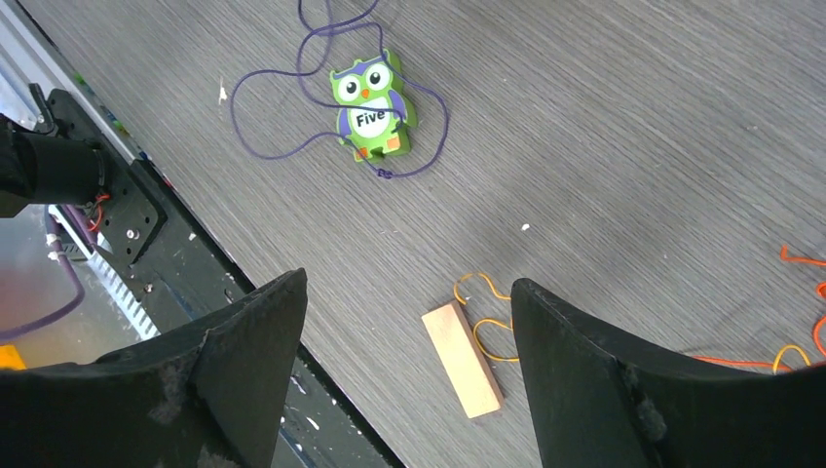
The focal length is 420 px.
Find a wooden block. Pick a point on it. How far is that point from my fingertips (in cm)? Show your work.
Where the fingertips would meet: at (406, 283), depth ≈ 14.9 cm
Wooden block: at (463, 359), depth ≈ 27.9 cm
Ahead = object depth - fingertip depth = 27.9 - 14.9 = 13.0 cm
Right of the fingertips ≈ 3.5 cm
Down from the fingertips ≈ 6.5 cm
Total distance = √(ahead² + right² + down²) = √(13.0² + 3.5² + 6.5²) = 14.9 cm
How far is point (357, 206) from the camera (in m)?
0.318
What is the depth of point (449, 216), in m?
0.292
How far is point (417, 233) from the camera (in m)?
0.301
